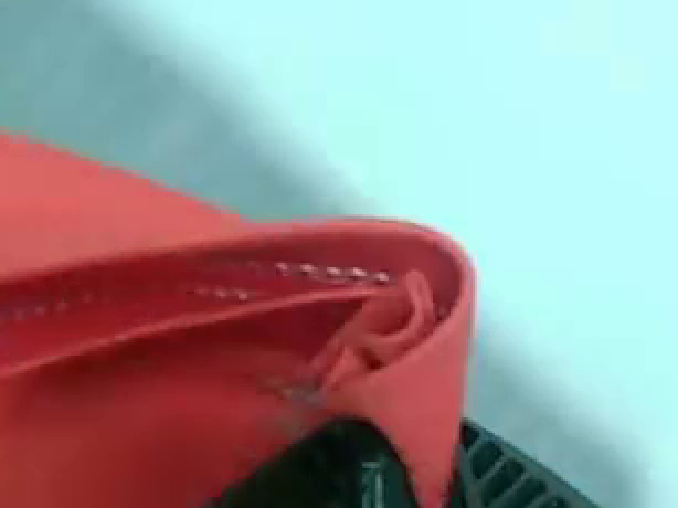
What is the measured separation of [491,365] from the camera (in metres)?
0.61

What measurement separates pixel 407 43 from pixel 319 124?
0.07 m

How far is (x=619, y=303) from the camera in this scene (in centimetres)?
55.1

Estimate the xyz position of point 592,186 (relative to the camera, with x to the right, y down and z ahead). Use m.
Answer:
(0.135, -0.036, 0.520)

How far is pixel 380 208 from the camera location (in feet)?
1.88

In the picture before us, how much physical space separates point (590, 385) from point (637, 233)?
116mm

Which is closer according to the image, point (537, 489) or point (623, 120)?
point (537, 489)

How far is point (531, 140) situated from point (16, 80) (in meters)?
0.25

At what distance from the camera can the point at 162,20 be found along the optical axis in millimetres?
515

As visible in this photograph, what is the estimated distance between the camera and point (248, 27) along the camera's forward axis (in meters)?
0.52

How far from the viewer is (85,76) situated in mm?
487

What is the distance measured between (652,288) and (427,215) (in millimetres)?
134

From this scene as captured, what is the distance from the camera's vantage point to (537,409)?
0.62 m

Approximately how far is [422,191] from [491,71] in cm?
8.3

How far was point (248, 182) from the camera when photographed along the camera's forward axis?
1.745 ft

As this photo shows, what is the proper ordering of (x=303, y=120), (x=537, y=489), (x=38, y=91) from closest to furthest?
(x=537, y=489)
(x=38, y=91)
(x=303, y=120)

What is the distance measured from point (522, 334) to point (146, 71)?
261mm

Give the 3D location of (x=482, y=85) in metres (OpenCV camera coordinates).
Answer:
(0.073, -0.087, 0.509)

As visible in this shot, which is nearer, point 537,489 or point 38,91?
point 537,489

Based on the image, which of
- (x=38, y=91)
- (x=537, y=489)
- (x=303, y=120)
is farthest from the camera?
(x=303, y=120)

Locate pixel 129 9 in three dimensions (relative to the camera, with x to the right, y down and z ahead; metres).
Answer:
(-0.101, -0.119, 0.510)

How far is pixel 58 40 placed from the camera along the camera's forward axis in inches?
19.03

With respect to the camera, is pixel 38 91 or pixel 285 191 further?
pixel 285 191
